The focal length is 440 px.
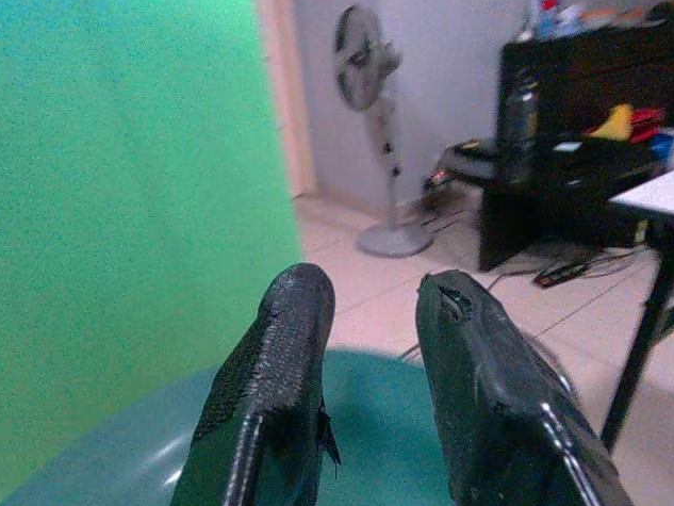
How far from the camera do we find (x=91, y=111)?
0.772 ft

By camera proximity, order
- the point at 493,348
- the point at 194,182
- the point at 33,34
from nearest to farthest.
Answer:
1. the point at 493,348
2. the point at 33,34
3. the point at 194,182

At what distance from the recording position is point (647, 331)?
63.1cm

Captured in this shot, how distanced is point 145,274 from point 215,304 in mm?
53

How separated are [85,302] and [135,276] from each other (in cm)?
3.1

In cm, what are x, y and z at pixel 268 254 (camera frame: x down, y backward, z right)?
(0.1, -32.2, -5.0)

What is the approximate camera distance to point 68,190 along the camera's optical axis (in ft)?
0.790

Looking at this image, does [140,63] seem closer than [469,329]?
No

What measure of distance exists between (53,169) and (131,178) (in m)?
0.038

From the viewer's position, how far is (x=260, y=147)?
0.295 metres

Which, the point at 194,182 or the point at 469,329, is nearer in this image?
the point at 469,329

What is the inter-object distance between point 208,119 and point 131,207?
7.0 centimetres

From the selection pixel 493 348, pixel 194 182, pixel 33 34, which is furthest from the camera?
pixel 194 182

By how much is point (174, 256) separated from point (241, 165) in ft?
0.240

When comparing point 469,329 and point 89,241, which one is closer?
point 469,329

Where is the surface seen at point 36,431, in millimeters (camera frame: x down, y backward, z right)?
(110, -271, -185)

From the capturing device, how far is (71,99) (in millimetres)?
229

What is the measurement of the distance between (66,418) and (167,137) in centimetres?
18.7

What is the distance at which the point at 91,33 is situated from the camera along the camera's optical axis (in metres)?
0.225

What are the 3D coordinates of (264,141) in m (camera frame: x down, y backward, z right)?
(-0.075, -0.295, -0.048)

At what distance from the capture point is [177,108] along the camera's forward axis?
0.259m

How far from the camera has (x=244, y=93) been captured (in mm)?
278

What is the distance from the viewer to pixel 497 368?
0.063m
